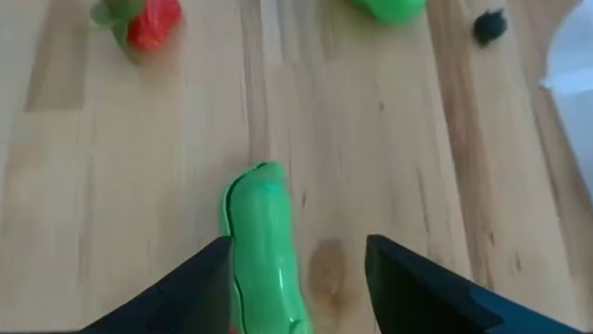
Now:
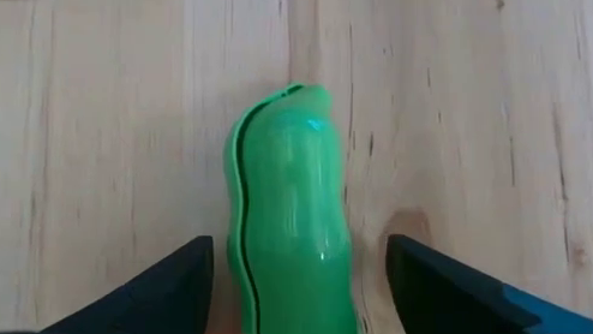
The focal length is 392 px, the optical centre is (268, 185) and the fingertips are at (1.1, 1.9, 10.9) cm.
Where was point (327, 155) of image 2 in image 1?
[282, 207]
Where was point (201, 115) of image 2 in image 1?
[192, 188]
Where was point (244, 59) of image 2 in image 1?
[221, 148]
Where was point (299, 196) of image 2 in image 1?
[266, 233]
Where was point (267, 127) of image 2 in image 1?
[245, 190]
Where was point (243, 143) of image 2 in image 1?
[230, 201]
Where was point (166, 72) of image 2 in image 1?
[169, 159]
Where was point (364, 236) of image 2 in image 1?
[300, 257]
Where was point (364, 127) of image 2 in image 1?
[299, 188]
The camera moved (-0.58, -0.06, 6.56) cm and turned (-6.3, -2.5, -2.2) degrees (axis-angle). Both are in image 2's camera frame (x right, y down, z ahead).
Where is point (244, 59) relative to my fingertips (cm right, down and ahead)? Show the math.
In image 1: (221, 148)
Lens distortion: small
With the camera's turn undone = (221, 148) rotated by (6.3, 2.5, 2.2) degrees = (240, 103)
Parallax in y = 103 - 59 = 44 px
Pixels from centre = 103 - 185 = -82 px
Depth = (focal length * move down - pixels from centre * move ahead) / parallax = (392 * (-0.06) - (-82) * 6.56) / 44 = (-23.52 - (-537.92)) / 44 = 514.4 / 44 = 11.7 cm
Right of the camera = (x - centre x) * depth / focal length = (244 - 268) * 11.7 / 392 = -0.7 cm
Down from the camera = (y - centre y) * depth / focal length = (59 - 185) * 11.7 / 392 = -3.8 cm
Offset = (right, down, depth) - fingertips = (-0.7, -3.8, 11.7) - (1.1, 1.9, 10.9) = (-1.8, -5.7, 0.8) cm
Between the fingers? no
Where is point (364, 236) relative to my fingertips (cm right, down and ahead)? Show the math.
In image 1: (300, 257)
Lens distortion: small
With the camera's turn undone = (300, 257) rotated by (6.3, 2.5, 2.2) degrees = (315, 215)
Parallax in x = 315 - 364 = -49 px
Pixels from centre = 315 - 268 = 47 px
Depth = (focal length * move right - pixels from centre * move ahead) / parallax = (392 * (-0.58) - 47 * 6.56) / (-49) = (-227.36 - 308.32) / (-49) = -535.68 / (-49) = 10.9 cm
Right of the camera = (x - centre x) * depth / focal length = (364 - 268) * 10.9 / 392 = 2.7 cm
Down from the camera = (y - centre y) * depth / focal length = (236 - 185) * 10.9 / 392 = 1.4 cm
Offset = (right, down, depth) - fingertips = (2.7, 1.4, 10.9) - (1.1, 1.9, 10.9) = (1.6, -0.5, 0.0) cm
Between the fingers? yes
